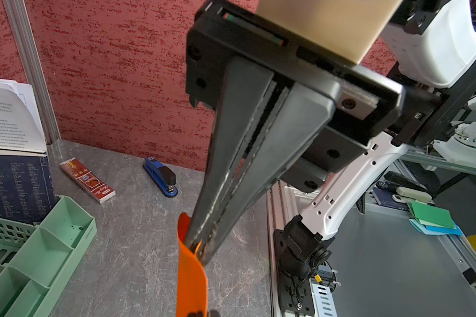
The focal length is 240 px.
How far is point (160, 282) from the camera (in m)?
0.51
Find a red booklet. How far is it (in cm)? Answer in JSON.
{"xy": [74, 167], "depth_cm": 70.9}
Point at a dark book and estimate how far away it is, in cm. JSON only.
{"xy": [11, 174], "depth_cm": 46.6}
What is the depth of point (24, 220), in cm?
51.7
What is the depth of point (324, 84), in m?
0.10
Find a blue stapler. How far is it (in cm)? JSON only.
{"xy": [158, 171], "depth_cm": 70.7}
